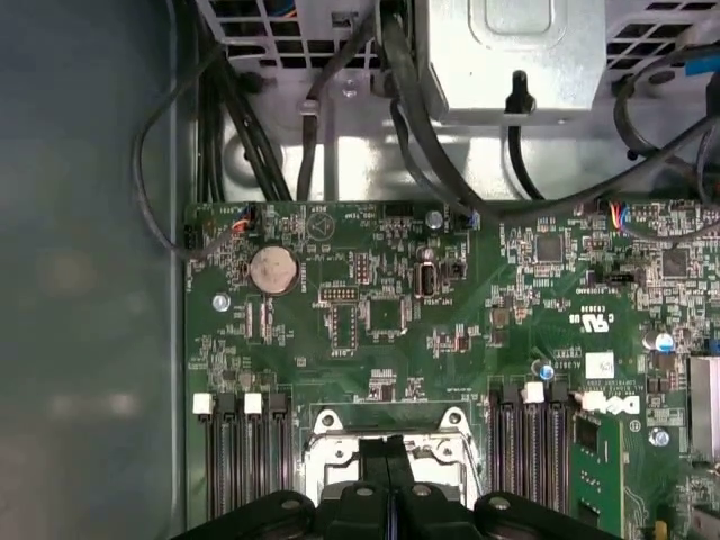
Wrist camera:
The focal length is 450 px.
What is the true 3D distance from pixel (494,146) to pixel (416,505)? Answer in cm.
16.8 cm.

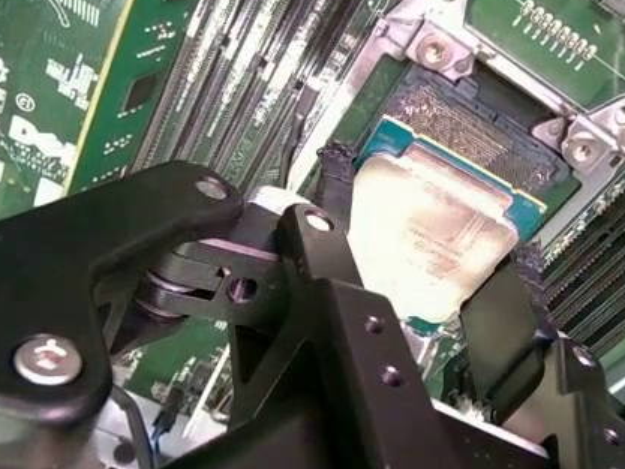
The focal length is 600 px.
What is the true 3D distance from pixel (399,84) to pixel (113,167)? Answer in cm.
7.8 cm.

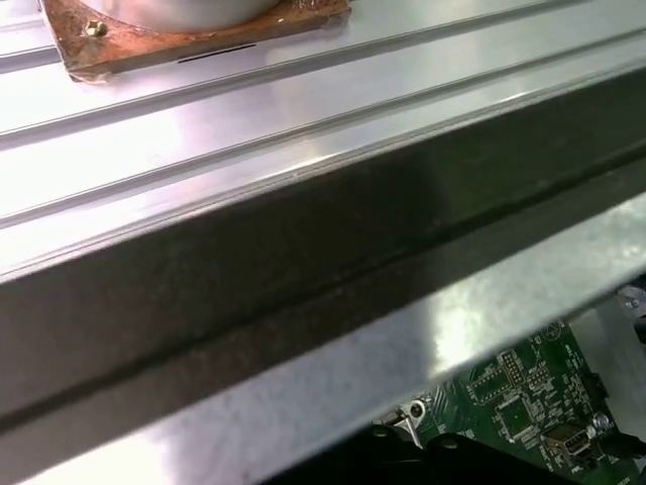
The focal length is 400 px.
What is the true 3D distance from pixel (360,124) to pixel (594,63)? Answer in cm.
18.7 cm.

